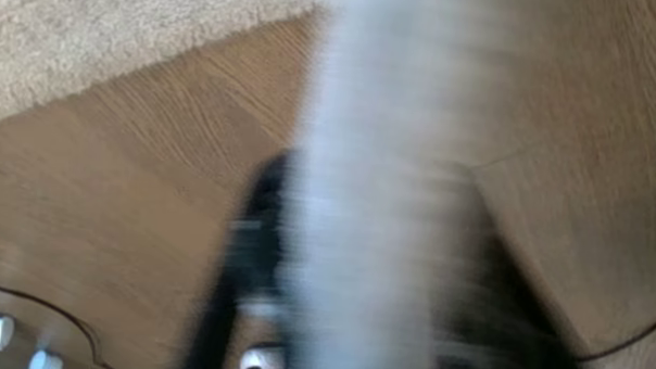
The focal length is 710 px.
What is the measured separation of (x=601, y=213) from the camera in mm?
596

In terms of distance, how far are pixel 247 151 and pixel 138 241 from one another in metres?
0.215

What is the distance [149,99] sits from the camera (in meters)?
0.505

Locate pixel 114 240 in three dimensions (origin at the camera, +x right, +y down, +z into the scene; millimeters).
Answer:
(-220, 58, 707)

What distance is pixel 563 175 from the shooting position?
553 millimetres

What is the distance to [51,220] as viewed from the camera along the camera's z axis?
2.243ft

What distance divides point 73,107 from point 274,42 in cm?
17.6

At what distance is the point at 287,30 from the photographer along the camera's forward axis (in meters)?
0.437

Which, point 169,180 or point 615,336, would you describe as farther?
point 615,336

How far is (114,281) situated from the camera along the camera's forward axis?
80.4 centimetres

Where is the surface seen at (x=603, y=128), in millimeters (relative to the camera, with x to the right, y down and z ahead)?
(191, -38, 505)

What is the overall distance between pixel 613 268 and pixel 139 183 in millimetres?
445

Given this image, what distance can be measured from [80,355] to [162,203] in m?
0.526

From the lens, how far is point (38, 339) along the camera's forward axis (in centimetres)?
99.8

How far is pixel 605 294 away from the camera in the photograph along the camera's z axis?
0.719 metres

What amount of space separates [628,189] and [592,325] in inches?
11.03

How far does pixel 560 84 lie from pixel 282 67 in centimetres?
18.2

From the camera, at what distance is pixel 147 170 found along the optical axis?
59.2 centimetres

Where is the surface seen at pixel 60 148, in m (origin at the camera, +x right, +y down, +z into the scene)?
(-0.222, -0.029, 0.570)
